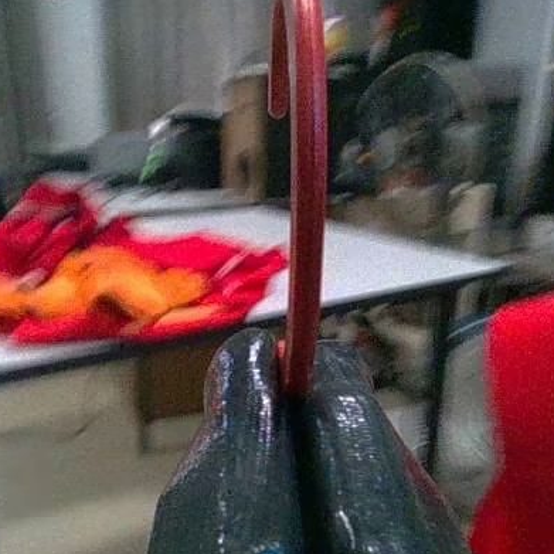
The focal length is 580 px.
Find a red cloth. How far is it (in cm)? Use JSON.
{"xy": [53, 220], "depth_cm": 67.4}
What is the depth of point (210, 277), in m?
0.728
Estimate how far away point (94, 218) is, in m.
0.690
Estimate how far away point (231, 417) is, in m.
0.070
